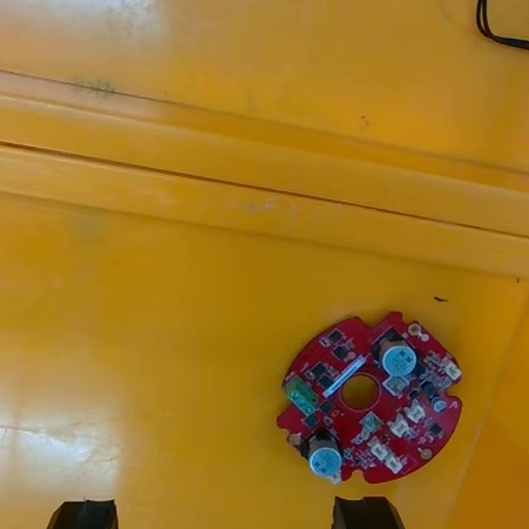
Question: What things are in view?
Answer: Red circuit board, yellow surface, black cable, gripper fingers

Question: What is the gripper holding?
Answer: The gripper isn't holding anything.

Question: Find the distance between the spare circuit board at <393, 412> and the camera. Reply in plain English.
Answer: From where the picture was taken, the spare circuit board at <393, 412> is about 0.276 m away.

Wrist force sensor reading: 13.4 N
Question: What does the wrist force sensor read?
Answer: The wrist force sensor reads 13.4 N.

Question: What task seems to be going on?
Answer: The robot seems to be getting ready to pick something up, though it isn't certain.

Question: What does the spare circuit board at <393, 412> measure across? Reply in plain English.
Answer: To grasp the spare circuit board at <393, 412>, the gripper must open about 0.089 m.

